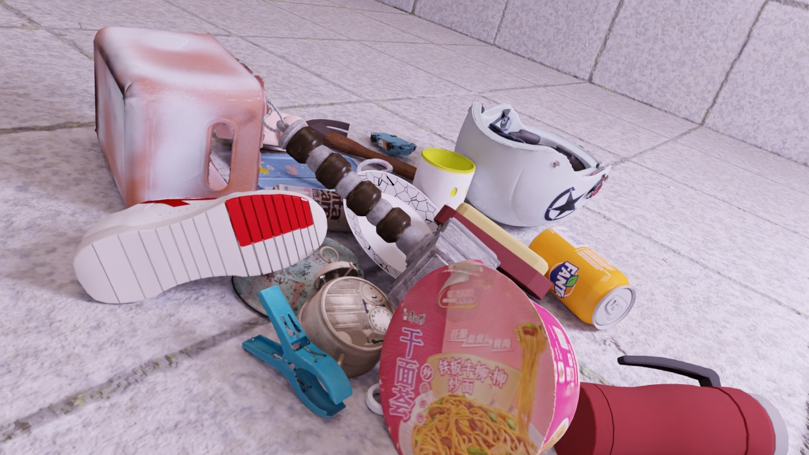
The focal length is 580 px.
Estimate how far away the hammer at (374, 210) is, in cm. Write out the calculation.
Opposite edges: (268, 103), (405, 295)
Real size across the view ≈ 25.9 cm
Apparent size = √((405 − 268)² + (295 − 103)²) = 236 px
Distance from the camera = focal length × real size ÷ apparent size = 580 × 25.9 ÷ 236 = 63.7 cm
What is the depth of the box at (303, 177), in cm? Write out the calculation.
Opposite edges: (259, 169), (356, 169)
Real size across the view ≈ 15.1 cm
Apparent size = 356 − 259 = 97 px
Distance from the camera = focal length × real size ÷ apparent size = 580 × 15.1 ÷ 97 = 90.3 cm
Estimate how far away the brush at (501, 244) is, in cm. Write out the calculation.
Opposite edges: (443, 205), (550, 288)
Real size across the view ≈ 17.6 cm
Apparent size = √((550 − 443)² + (288 − 205)²) = 135 px
Distance from the camera = focal length × real size ÷ apparent size = 580 × 17.6 ÷ 135 = 75.6 cm
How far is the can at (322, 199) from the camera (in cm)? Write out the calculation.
Opposite edges: (285, 184), (350, 232)
Real size across the view ≈ 10.6 cm
Apparent size = √((350 − 285)² + (232 − 184)²) = 81 px
Distance from the camera = focal length × real size ÷ apparent size = 580 × 10.6 ÷ 81 = 75.9 cm
